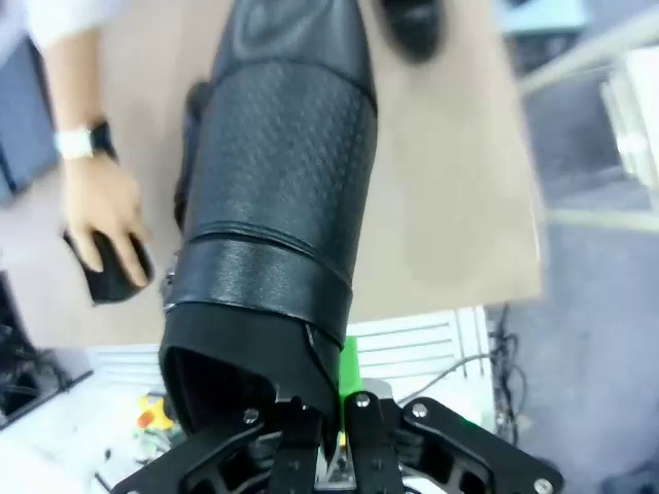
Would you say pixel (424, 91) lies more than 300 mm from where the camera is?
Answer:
yes
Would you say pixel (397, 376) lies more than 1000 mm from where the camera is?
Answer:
no
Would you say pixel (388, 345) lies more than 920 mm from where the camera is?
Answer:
no
